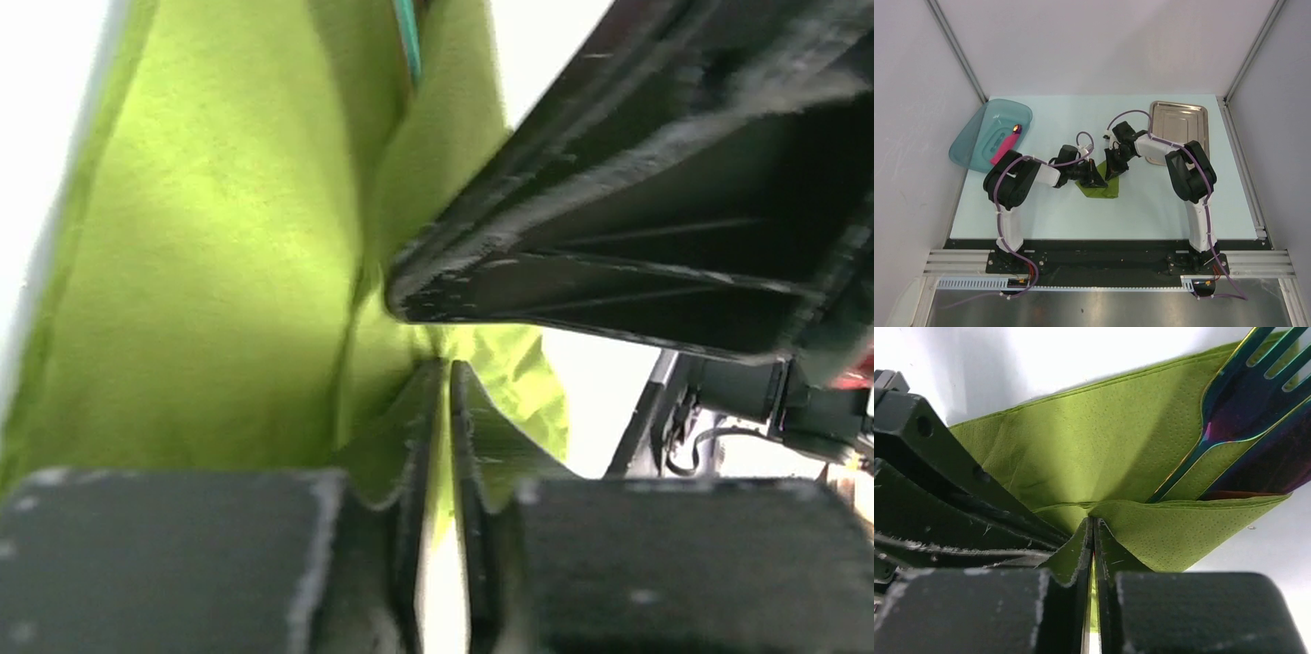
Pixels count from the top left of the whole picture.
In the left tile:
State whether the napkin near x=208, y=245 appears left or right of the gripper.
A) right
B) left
B
